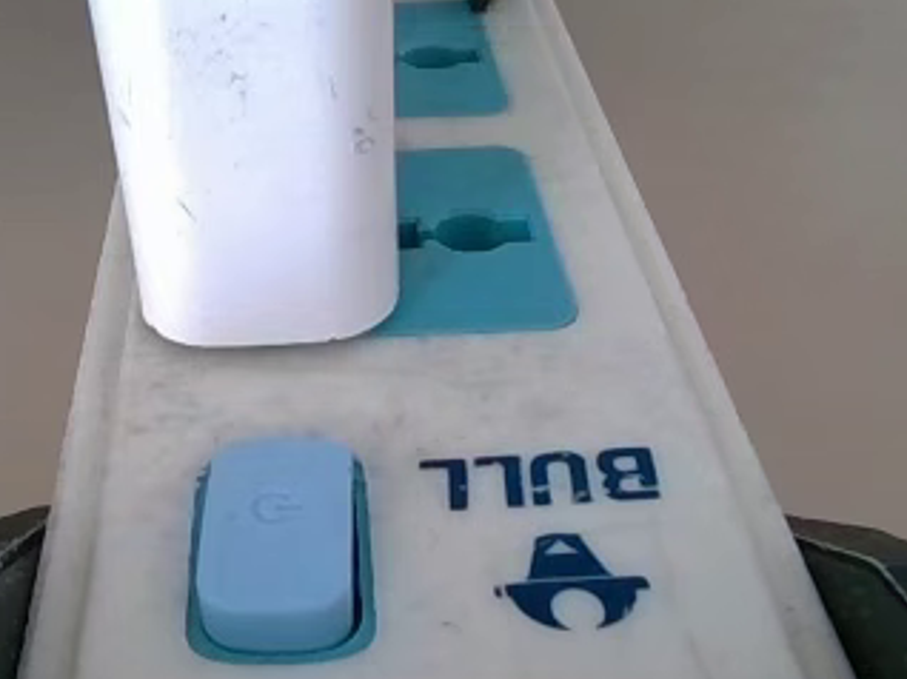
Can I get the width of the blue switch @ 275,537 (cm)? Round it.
Maybe 1 centimetre.
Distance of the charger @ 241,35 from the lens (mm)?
It's about 80 millimetres away.
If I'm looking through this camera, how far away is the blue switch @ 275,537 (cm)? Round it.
About 8 centimetres.
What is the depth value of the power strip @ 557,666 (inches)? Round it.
Estimated at 3 inches.
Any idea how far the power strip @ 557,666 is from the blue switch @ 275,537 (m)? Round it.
Roughly 0.02 metres in a straight line.
